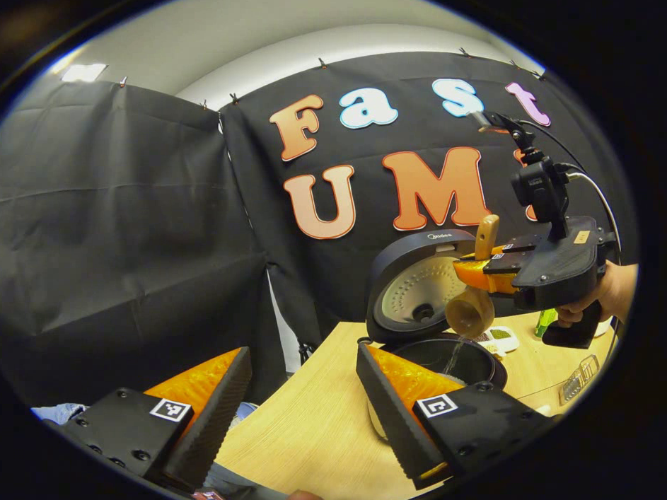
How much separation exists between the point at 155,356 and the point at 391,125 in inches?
48.32

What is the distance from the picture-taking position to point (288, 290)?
1.149m

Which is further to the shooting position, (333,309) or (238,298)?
(333,309)

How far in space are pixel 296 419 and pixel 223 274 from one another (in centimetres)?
68.1

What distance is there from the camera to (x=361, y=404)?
41.0 centimetres

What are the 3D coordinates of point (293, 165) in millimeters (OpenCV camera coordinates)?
(-168, -433, 935)

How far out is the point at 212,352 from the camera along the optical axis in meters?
0.702

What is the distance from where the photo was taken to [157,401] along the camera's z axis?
4.9cm

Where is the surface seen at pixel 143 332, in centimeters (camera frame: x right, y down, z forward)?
(-54.5, 28.2, 44.5)

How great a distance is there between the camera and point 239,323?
892 mm

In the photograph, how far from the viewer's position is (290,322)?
1181 mm

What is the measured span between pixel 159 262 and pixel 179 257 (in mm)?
89

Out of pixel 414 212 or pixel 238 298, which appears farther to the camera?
pixel 238 298

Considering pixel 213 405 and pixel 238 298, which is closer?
pixel 213 405

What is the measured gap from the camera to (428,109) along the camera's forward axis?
2.144 feet

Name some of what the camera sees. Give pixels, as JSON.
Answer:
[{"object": "wooden table", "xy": [310, 428]}]

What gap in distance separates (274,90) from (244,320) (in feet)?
4.370

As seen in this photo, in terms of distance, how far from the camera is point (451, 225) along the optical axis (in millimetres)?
720
